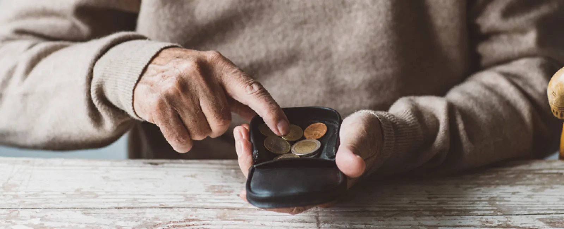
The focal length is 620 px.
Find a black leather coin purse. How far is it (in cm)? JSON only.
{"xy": [296, 171], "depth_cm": 54.9}
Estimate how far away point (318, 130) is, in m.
0.638
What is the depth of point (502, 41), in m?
0.795
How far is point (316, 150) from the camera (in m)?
0.614
